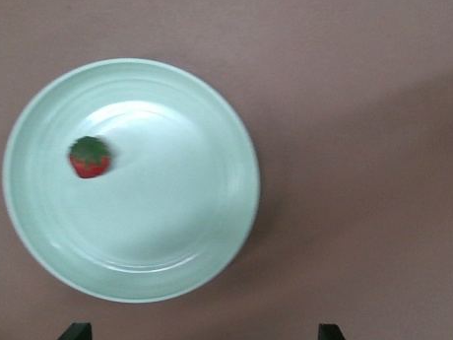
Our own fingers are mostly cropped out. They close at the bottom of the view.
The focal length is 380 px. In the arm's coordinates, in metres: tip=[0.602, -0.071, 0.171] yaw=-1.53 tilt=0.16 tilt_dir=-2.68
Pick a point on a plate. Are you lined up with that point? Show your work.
Plate: pixel (173, 207)
Going straight down, the gripper lands at: (205, 215)
Error right in the picture ≈ -0.027 m
Error up in the picture ≈ 0.007 m
Picture right, in the arm's axes = (cos(yaw), sin(yaw)) = (cos(-1.53), sin(-1.53)) = (0.041, -0.999)
Picture up, in the arm's axes = (-sin(yaw), cos(yaw)) = (0.999, 0.041)
Move = error right · picture right + error up · picture up = -0.027 · (0.041, -0.999) + 0.007 · (0.999, 0.041) = (0.006, 0.027) m
Target = tip + move = (0.602, -0.071) + (0.006, 0.027) = (0.608, -0.044) m
Distance to move = √(0.006² + 0.027²) = 0.028 m
Lined up (within 0.02 m)? 0.028 ≥ 0.02, so no
